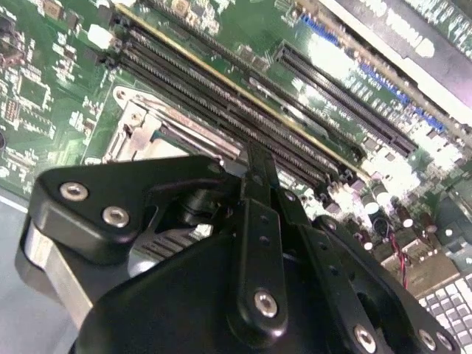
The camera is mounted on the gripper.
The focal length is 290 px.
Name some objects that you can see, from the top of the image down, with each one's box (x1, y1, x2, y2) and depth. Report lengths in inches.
black expansion slot: [140, 0, 358, 152], 5.7 in
green circuit board: [0, 0, 471, 213], 6.8 in
black memory slot: [128, 41, 336, 174], 6.2 in
black memory slot: [276, 43, 418, 157], 5.6 in
black memory slot: [120, 58, 324, 186], 6.1 in
cylindrical capacitor: [372, 184, 391, 204], 6.9 in
cylindrical capacitor: [361, 194, 379, 215], 7.1 in
cylindrical capacitor: [395, 205, 414, 228], 7.3 in
cylindrical capacitor: [420, 212, 438, 234], 7.1 in
red and black wire: [373, 218, 408, 289], 7.0 in
cylindrical capacitor: [358, 229, 373, 251], 7.6 in

